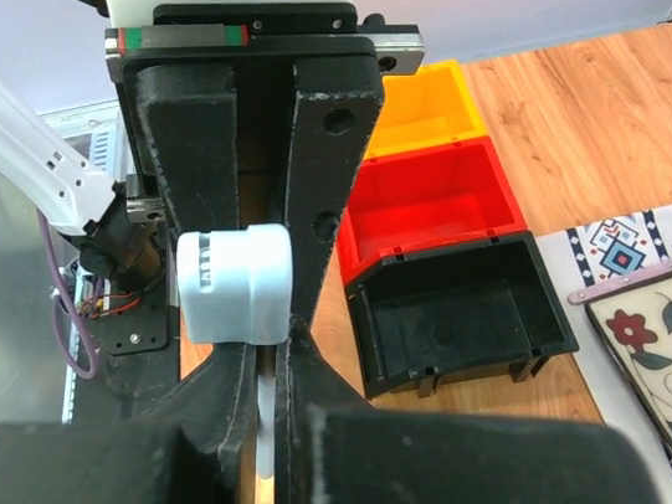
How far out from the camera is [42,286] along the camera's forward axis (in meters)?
0.61

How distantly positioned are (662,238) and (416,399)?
303mm

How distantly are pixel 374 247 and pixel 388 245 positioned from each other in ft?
0.05

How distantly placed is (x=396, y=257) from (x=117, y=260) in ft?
0.89

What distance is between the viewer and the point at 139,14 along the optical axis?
12.0 cm

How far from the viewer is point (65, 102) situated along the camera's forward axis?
0.75 meters

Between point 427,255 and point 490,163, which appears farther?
point 490,163

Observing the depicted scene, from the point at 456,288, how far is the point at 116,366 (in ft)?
1.23

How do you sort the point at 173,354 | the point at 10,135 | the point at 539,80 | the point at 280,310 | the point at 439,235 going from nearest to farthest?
the point at 280,310, the point at 10,135, the point at 173,354, the point at 439,235, the point at 539,80

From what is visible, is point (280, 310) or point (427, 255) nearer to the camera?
point (280, 310)

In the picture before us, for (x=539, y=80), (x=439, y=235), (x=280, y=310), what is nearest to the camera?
(x=280, y=310)

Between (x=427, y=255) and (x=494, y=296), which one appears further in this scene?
(x=494, y=296)

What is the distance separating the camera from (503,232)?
0.53 metres

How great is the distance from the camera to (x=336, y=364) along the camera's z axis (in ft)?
1.80

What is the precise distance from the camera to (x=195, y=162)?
0.12m

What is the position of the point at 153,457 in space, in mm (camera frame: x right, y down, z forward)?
(-12, 13, 32)

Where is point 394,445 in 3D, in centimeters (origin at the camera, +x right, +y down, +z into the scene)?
(0.4, 1.2, 3.4)

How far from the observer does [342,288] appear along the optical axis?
23.36 inches

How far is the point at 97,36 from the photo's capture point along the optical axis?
2.207 feet

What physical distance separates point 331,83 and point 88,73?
72.3 cm

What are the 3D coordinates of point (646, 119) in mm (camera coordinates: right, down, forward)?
(362, -156, 681)

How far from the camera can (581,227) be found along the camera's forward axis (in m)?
0.59

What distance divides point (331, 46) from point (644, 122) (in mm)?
670
